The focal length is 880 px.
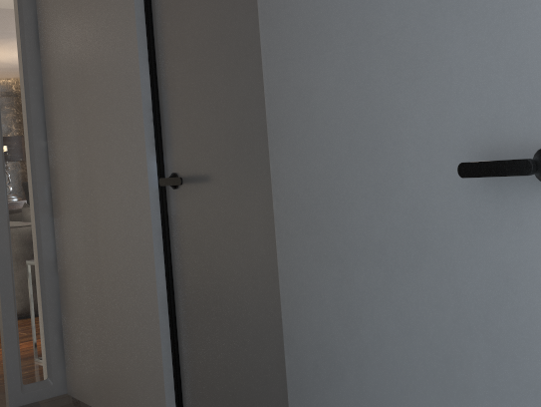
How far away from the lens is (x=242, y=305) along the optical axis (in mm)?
2822

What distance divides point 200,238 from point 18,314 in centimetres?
141

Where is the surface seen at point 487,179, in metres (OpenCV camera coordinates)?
(0.39, -0.04, 1.56)

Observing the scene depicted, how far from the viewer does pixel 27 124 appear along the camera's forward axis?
4084mm

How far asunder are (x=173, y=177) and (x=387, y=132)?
4.79ft

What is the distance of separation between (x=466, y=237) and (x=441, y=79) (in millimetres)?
302

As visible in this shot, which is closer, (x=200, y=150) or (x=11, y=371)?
(x=200, y=150)

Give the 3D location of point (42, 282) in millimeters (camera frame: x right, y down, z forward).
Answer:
(-1050, 363, 4119)

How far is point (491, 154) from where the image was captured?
1550 mm

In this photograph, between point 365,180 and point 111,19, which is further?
point 111,19

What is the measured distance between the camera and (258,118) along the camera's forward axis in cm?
264

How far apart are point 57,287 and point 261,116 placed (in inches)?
75.8

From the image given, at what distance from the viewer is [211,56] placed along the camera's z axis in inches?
112

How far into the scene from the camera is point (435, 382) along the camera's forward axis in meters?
1.73

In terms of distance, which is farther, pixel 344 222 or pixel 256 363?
pixel 256 363

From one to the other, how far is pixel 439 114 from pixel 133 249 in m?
1.96

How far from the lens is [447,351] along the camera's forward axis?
66.7 inches

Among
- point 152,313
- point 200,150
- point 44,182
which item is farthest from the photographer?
point 44,182

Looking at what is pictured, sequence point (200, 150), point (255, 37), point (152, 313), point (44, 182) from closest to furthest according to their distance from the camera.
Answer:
point (255, 37) < point (200, 150) < point (152, 313) < point (44, 182)

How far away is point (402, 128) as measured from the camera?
174cm

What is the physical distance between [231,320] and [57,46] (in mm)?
1681

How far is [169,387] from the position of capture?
326 centimetres

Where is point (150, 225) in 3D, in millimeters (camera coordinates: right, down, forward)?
(-434, 80, 3224)
